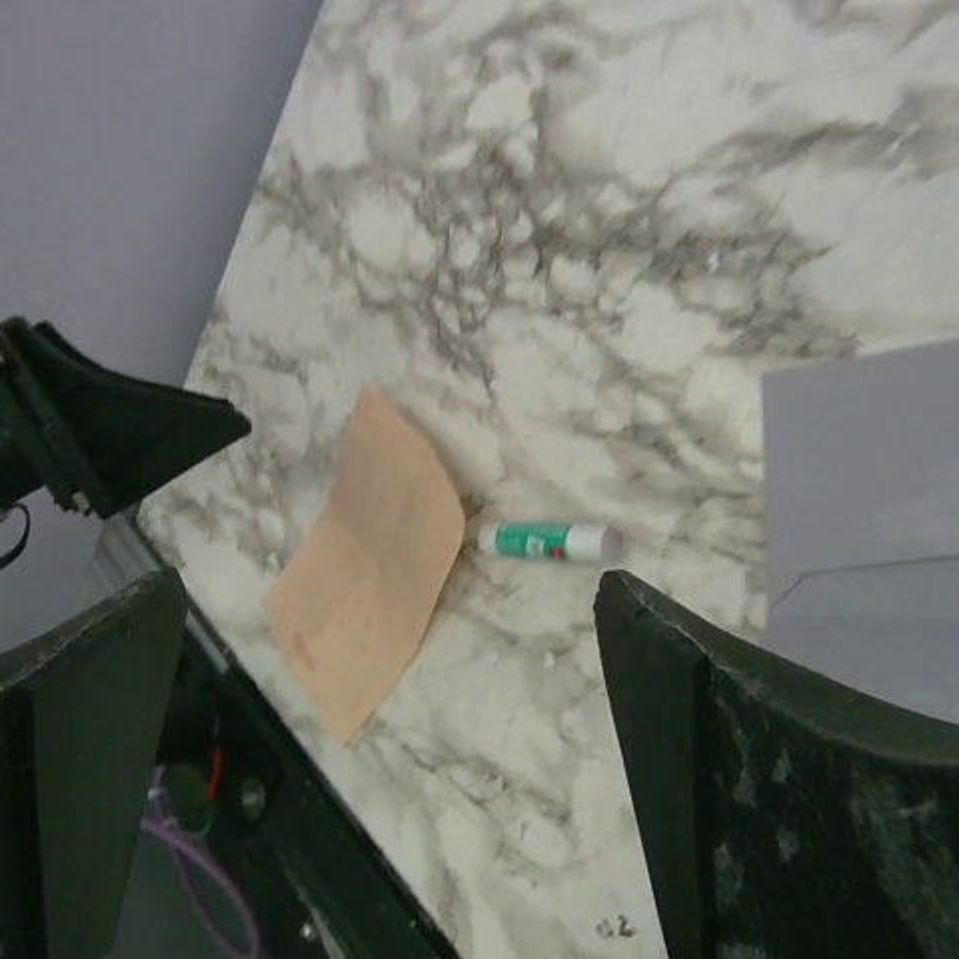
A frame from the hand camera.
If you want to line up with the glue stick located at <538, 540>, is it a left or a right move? I'm going with right.
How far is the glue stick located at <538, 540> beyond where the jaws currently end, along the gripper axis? 16.7 cm along the approach axis.
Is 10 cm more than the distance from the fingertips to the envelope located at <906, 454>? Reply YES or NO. NO
